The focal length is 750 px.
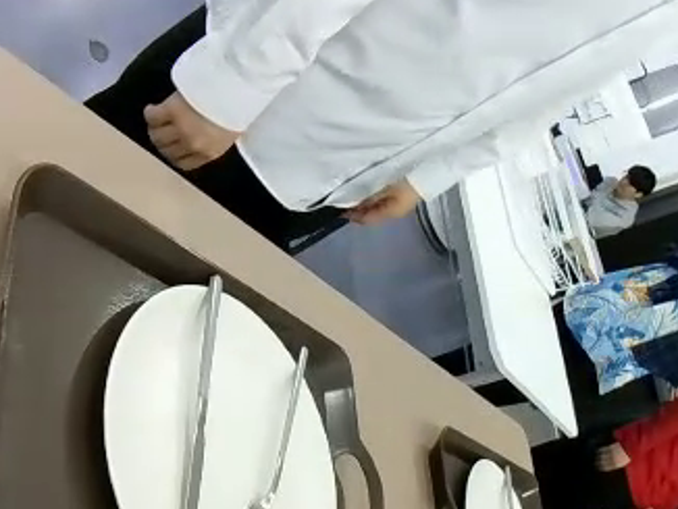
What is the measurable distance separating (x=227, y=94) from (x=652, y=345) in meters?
1.806

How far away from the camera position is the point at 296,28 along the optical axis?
563 mm

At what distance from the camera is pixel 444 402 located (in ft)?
3.204

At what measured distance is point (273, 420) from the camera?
0.586 metres

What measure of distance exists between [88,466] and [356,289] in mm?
2310

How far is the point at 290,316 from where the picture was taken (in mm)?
639

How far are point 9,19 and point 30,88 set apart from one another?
1.397 meters

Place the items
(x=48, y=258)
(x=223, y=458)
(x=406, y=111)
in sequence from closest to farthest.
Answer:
(x=48, y=258) < (x=223, y=458) < (x=406, y=111)

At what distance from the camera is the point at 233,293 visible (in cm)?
58.7

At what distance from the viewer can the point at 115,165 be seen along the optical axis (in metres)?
0.548

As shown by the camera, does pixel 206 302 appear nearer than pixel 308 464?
Yes

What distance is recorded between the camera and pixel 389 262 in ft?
10.123

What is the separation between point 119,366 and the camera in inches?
17.54

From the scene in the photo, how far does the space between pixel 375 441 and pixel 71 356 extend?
0.398 meters

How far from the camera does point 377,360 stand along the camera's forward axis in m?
0.836

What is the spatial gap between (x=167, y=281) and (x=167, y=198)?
3.10 inches

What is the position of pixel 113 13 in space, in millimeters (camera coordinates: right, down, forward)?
(-651, -711, 2065)

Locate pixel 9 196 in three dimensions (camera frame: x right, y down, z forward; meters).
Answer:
(-0.206, -0.040, 0.443)

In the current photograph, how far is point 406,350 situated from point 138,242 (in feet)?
1.573

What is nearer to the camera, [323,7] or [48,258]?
[48,258]

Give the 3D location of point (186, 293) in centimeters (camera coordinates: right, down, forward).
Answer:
(-11.0, 2.7, 53.5)

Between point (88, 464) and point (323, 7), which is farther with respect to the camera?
point (323, 7)

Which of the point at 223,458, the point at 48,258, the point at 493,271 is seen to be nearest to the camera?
the point at 48,258
